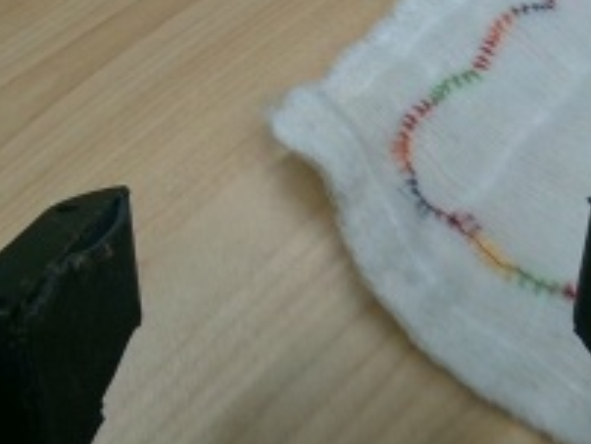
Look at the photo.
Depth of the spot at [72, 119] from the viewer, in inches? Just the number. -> 6.6
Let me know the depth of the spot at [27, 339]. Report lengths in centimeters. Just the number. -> 6.8
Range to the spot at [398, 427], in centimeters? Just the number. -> 12.1
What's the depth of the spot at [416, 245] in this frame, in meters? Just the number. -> 0.140
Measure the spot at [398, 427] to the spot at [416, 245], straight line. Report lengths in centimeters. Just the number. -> 4.0
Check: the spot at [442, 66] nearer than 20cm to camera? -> yes
